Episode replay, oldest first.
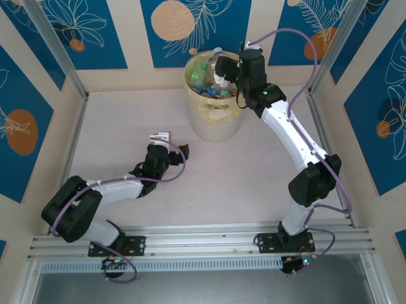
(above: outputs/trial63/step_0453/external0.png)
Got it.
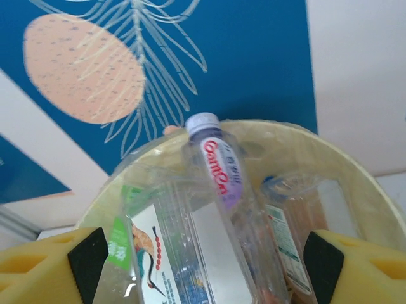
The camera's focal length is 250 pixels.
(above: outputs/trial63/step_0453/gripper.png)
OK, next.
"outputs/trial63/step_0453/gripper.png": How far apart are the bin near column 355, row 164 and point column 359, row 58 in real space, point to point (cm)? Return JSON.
{"answer_cm": 20.1}

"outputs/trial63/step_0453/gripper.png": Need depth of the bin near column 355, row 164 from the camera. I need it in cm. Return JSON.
{"answer_cm": 18.2}

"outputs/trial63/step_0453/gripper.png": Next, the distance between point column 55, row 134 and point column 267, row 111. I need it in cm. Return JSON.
{"answer_cm": 37.6}

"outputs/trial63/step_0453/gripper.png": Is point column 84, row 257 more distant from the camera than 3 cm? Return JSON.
{"answer": true}

